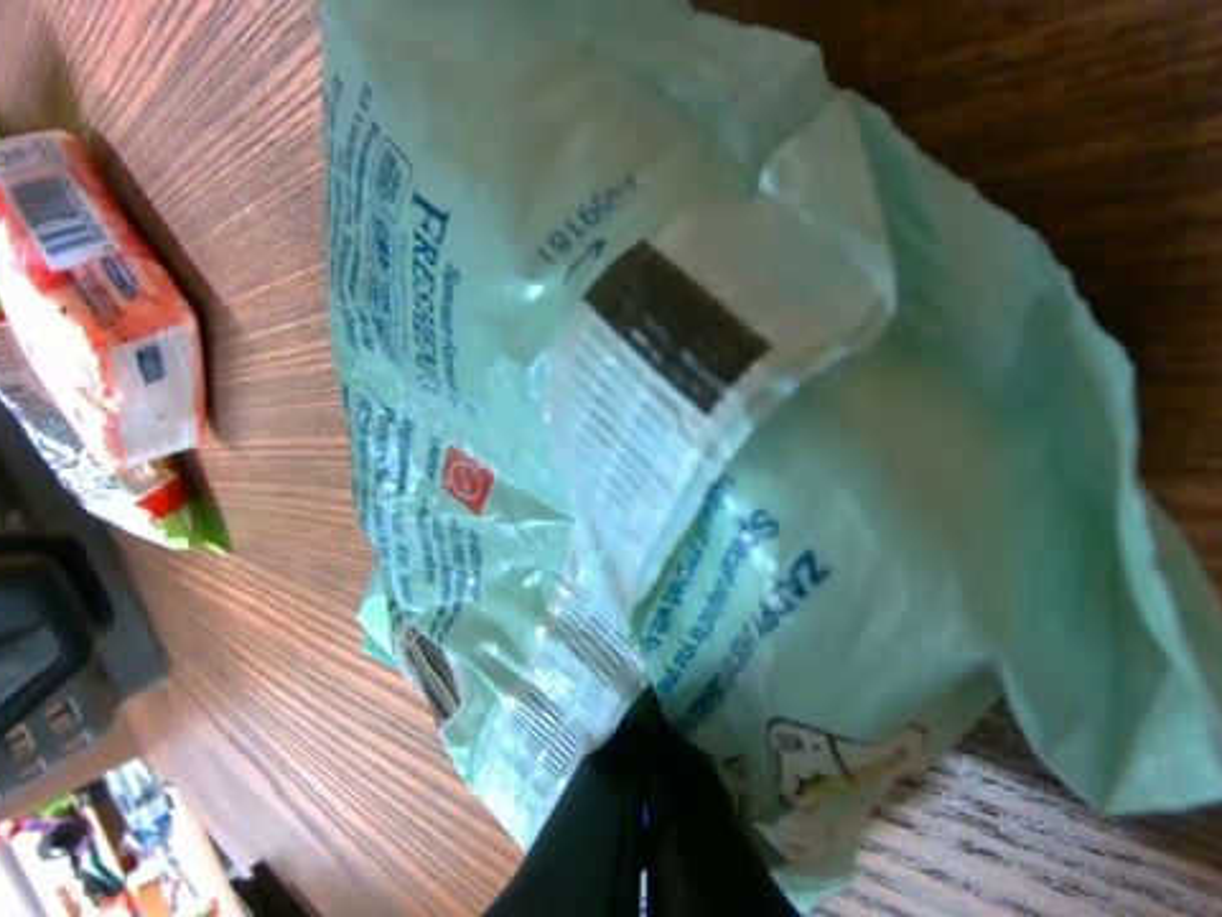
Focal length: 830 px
> Using depth, how far is the orange packet at [100, 314] from the snack bag at [739, 373]? Report lengths in inches. Reply in plain English.
Roughly 7.6 inches.
> How wide is the barcode at [54, 207], for grasping purposes? Report lengths in inches. Reply in plain English.
Probably around 0.6 inches.
> camera to the barcode at [54, 207] distance pls
Report lengths in inches. Reply in plain English.
Maybe 7.9 inches.
